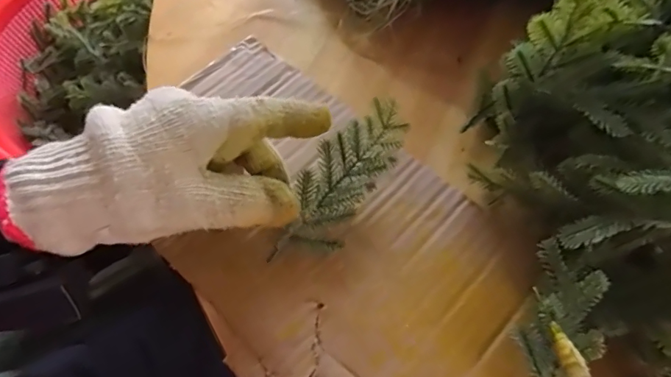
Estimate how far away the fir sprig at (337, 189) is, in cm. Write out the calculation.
Endpoints: (373, 100), (270, 260)
Real size ≈ 12.3 cm
Apparent size = √((373 - 270)² + (260 - 100)²) = 190 px
Focal length ≈ 460 px
Distance = focal length · real size / apparent size = 460 · 12.3 / 190 = 29.8 cm
